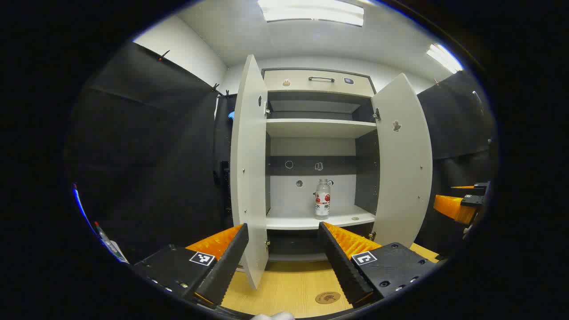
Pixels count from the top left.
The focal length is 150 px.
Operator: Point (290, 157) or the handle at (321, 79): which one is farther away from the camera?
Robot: That would be point (290, 157).
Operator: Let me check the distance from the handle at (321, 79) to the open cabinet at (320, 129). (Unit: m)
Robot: Roughly 0.246 m in a straight line.
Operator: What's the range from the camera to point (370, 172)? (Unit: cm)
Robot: That's 57.3 cm.
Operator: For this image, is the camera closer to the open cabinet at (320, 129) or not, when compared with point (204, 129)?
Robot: Yes
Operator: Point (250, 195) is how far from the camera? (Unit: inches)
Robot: Looks like 11.6 in.
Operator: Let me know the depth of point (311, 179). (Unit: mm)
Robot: Around 730 mm.
